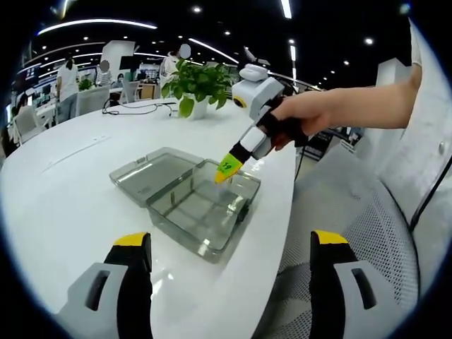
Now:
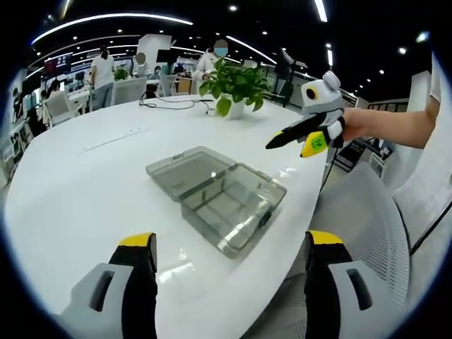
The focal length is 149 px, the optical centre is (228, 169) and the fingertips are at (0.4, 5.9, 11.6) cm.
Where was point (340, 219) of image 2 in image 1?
[320, 206]
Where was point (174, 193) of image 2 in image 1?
[140, 199]
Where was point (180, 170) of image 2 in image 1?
[145, 174]
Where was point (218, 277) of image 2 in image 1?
[204, 285]
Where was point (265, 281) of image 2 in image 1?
[256, 281]
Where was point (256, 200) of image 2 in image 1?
[229, 197]
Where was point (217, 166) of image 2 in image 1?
[184, 166]
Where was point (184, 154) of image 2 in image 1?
[148, 157]
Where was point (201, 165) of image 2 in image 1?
[167, 167]
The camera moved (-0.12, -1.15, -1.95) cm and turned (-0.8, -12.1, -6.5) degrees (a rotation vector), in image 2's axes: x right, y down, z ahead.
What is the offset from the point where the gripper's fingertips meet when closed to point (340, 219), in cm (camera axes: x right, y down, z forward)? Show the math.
Same point in image 1: (320, 206)
Lens distortion: too large to triangulate
Estimated depth ≈ 21.7 cm
Right of the camera ≈ 21.5 cm
Down from the camera ≈ 9.9 cm
From the fingertips = (right, down, depth) − fingertips = (21.5, 9.9, 21.7) − (0.4, 5.9, 11.6) = (21.1, 4.0, 10.1) cm
Between the fingers? no
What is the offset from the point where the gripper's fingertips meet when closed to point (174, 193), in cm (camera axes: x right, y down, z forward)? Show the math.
Same point in image 1: (140, 199)
Lens distortion: too large to triangulate
Estimated depth ≈ 23.2 cm
Right of the camera ≈ -9.0 cm
Down from the camera ≈ 4.1 cm
From the fingertips = (right, down, depth) − fingertips = (-9.0, 4.1, 23.2) − (0.4, 5.9, 11.6) = (-9.4, -1.8, 11.6) cm
Between the fingers? no
